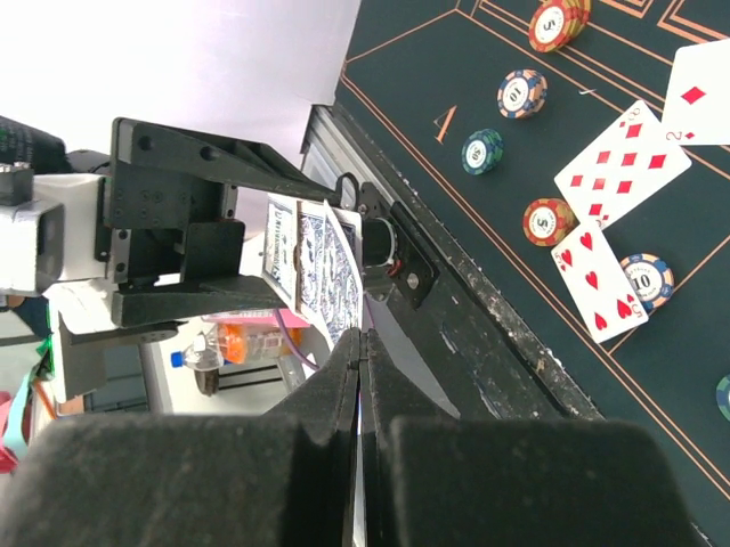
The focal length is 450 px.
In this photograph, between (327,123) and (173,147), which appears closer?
(173,147)

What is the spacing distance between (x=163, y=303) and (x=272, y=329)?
0.618 m

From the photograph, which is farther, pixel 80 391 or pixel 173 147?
pixel 80 391

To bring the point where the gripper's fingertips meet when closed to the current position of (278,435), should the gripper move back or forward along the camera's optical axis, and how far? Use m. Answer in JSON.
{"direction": "back", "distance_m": 0.116}

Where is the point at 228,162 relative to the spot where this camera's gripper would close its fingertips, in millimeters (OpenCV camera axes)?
(-77, -86, 107)

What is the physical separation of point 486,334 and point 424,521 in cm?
47.4

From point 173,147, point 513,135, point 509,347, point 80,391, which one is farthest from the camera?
point 80,391

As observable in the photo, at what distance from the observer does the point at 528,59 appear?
0.400 m

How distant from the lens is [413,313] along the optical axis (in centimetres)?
58.5

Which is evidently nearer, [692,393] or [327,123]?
[692,393]

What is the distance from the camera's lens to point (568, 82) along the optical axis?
36.9 cm

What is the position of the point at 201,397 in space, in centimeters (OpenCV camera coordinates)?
(-91.3, 66.2, 247.5)

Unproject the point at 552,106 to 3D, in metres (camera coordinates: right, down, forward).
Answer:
(0.162, -0.149, 0.384)

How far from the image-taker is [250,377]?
2.566 meters

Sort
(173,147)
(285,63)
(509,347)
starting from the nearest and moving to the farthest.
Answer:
(173,147)
(509,347)
(285,63)

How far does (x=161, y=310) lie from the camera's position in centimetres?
26.5

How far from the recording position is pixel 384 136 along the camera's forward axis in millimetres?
603

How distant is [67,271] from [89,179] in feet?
0.172

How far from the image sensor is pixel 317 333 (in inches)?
33.48

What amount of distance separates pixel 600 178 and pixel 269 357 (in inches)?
27.96

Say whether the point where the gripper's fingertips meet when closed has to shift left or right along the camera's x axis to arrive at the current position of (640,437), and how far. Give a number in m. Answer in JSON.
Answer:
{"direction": "right", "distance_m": 0.022}

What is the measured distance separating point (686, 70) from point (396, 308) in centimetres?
40.7

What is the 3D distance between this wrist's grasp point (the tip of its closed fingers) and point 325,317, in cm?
7.3

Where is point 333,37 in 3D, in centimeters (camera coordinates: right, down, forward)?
(-4.9, -36.9, 67.9)

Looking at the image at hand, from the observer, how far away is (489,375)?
48.2 centimetres

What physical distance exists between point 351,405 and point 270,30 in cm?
68.3

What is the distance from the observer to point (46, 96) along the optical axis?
0.583 m
